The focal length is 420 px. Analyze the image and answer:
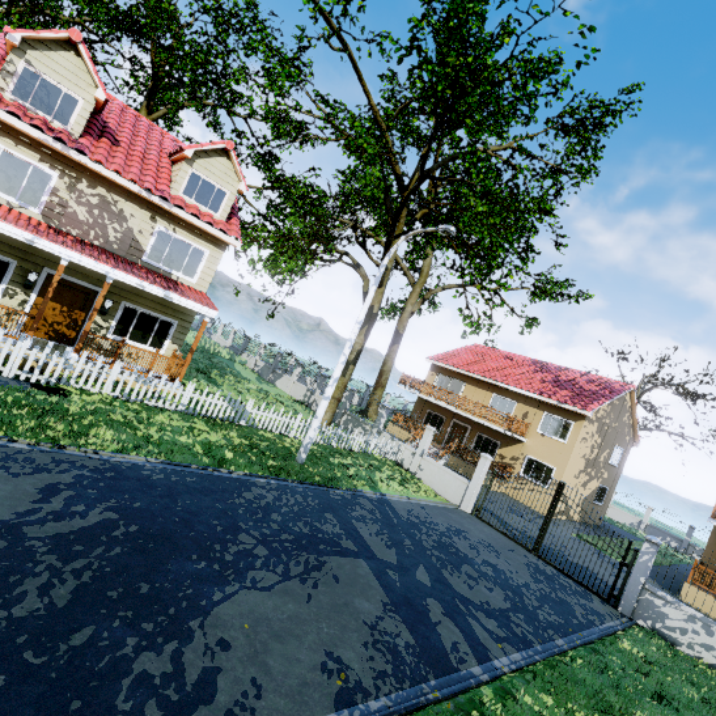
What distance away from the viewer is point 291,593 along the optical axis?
6945 mm

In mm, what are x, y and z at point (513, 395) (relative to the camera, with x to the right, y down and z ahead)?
(10872, 2639, 28605)

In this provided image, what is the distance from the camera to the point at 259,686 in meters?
4.94

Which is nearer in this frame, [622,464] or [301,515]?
[301,515]

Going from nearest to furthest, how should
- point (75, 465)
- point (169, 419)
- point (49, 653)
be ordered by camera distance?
point (49, 653) → point (75, 465) → point (169, 419)

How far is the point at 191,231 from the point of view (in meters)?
16.1

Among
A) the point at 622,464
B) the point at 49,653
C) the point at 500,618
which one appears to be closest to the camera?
the point at 49,653

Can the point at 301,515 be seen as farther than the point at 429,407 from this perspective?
No

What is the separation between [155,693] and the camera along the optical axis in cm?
438

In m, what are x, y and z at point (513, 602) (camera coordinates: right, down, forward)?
(3.84, 6.01, 10.17)

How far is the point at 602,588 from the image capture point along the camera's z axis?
14648 millimetres

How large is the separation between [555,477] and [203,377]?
68.8 ft

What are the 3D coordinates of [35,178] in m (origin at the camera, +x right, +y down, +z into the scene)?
(-9.82, -5.49, 13.25)

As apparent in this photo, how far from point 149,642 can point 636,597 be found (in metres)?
14.0

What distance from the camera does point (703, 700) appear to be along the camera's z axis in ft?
29.0

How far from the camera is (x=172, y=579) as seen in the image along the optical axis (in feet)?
20.2

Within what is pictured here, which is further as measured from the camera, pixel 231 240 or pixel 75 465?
pixel 231 240

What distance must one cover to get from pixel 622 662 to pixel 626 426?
2428cm

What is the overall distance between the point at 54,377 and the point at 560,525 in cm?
2499

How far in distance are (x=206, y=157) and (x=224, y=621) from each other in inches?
604

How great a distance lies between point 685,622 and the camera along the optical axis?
1171 cm

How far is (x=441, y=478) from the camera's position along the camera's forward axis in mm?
18913

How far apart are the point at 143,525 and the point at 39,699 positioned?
132 inches
